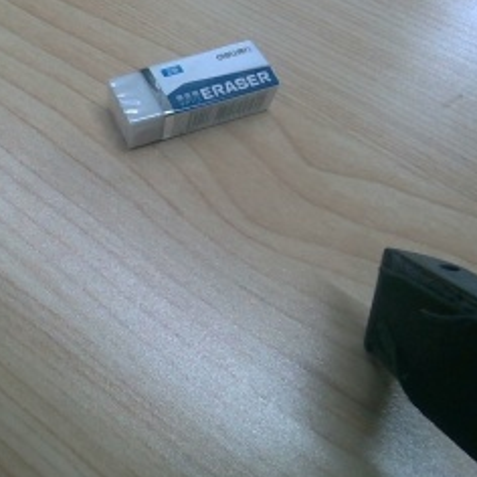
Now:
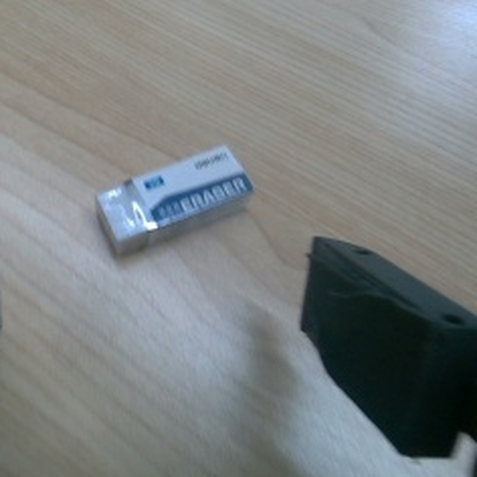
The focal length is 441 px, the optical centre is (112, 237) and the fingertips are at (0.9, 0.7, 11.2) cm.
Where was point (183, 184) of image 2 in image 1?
[204, 73]
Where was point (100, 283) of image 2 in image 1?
[108, 174]
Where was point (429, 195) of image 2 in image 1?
[464, 107]
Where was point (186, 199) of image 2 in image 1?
[207, 88]
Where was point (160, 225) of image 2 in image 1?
[178, 110]
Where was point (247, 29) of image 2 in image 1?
out of view
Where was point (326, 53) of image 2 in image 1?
out of view
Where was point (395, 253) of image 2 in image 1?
[427, 161]
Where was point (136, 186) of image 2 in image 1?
[153, 74]
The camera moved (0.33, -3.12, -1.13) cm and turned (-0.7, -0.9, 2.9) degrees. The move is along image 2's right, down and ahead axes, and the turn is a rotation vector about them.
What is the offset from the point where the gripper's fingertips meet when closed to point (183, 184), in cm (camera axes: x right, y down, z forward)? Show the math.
Same point in image 1: (204, 73)
Lens distortion: small
With the camera's turn undone = (204, 73) rotated by (0.7, 0.9, -2.9) degrees = (203, 62)
Disparity in y = 62 - 184 = -122 px
Pixels from centre = 62 - 237 = -175 px
Depth = (focal length * move down - pixels from centre * move ahead) / disparity = (441 * (-3.12) - (-175) * (-1.13)) / (-122) = (-1375.92 - 197.75) / (-122) = -1573.67 / (-122) = 12.9 cm
Right of the camera = (x - centre x) * depth / focal length = (183 - 112) * 12.9 / 441 = 2.1 cm
Down from the camera = (y - centre y) * depth / focal length = (184 - 237) * 12.9 / 441 = -1.6 cm
Offset = (right, down, depth) - fingertips = (2.1, -1.6, 12.9) - (0.9, 0.7, 11.2) = (1.2, -2.3, 1.7) cm
Between the fingers? no
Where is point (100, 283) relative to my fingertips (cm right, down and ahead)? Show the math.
Same point in image 1: (108, 174)
Lens distortion: small
With the camera's turn undone = (108, 174) rotated by (0.7, 0.9, -2.9) degrees = (112, 169)
Disparity in y = 169 - 283 = -114 px
Pixels from centre = 169 - 237 = -68 px
Depth = (focal length * move down - pixels from centre * move ahead) / disparity = (441 * (-3.12) - (-68) * (-1.13)) / (-114) = (-1375.92 - 76.84) / (-114) = -1452.76 / (-114) = 12.7 cm
Right of the camera = (x - centre x) * depth / focal length = (100 - 112) * 12.7 / 441 = -0.3 cm
Down from the camera = (y - centre y) * depth / focal length = (283 - 237) * 12.7 / 441 = 1.3 cm
Offset = (right, down, depth) - fingertips = (-0.3, 1.3, 12.7) - (0.9, 0.7, 11.2) = (-1.2, 0.6, 1.5) cm
Between the fingers? maybe
